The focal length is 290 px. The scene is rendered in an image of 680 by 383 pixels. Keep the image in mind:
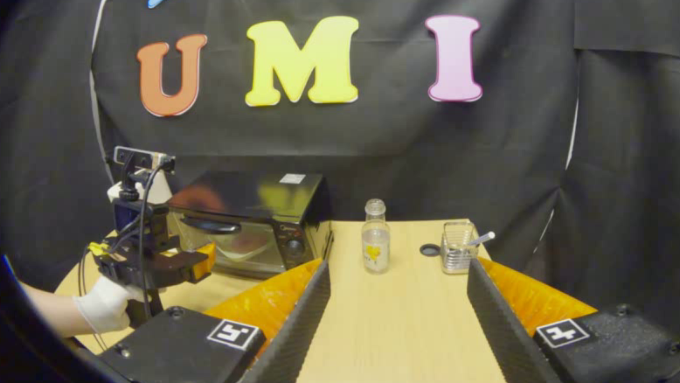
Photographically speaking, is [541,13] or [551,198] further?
[551,198]

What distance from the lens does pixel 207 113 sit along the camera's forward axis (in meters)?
0.83

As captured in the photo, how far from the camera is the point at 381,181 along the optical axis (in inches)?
33.73

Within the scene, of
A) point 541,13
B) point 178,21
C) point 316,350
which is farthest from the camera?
point 178,21

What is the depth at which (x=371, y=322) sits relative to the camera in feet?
1.50

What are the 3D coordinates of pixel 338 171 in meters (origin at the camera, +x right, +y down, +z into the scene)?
(-0.005, -0.068, 0.862)

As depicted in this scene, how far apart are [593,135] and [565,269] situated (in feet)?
1.80

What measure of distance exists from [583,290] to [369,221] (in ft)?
2.61

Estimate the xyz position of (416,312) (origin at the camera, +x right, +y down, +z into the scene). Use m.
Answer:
(0.129, 0.261, 0.465)

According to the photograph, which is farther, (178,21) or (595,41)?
(178,21)

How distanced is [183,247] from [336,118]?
580 millimetres

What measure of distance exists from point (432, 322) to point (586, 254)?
0.64 metres

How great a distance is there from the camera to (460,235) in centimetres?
58.0

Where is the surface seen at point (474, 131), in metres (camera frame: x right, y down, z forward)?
(0.401, -0.200, 0.754)

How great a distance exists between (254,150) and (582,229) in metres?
1.12

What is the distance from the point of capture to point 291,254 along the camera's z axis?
0.50m

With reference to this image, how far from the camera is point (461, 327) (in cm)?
41.2

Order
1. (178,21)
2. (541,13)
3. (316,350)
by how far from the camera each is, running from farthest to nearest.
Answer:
1. (178,21)
2. (541,13)
3. (316,350)

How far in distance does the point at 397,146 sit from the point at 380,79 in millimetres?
231

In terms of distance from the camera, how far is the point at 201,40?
71.9 centimetres

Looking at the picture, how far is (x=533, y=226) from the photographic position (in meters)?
0.86

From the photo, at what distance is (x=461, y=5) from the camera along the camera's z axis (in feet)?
1.96

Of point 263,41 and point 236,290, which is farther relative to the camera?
point 263,41
